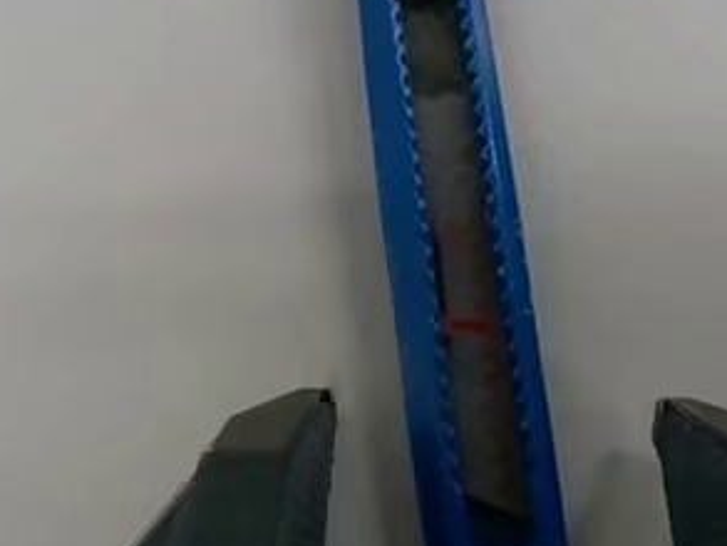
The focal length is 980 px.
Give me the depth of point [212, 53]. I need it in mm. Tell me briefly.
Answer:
Point [212, 53] lies at roughly 117 mm from the camera.
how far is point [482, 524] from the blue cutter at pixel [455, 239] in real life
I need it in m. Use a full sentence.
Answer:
The blue cutter at pixel [455, 239] and point [482, 524] are 0.030 m apart.
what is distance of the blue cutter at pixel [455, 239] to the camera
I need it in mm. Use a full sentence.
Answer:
Relative to the camera, the blue cutter at pixel [455, 239] sits at a depth of 104 mm.
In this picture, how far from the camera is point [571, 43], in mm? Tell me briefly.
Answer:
Looking through the camera, point [571, 43] is about 116 mm away.
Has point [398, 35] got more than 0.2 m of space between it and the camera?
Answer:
no
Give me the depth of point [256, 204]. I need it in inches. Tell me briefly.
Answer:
The range from the camera to point [256, 204] is 4.3 in.
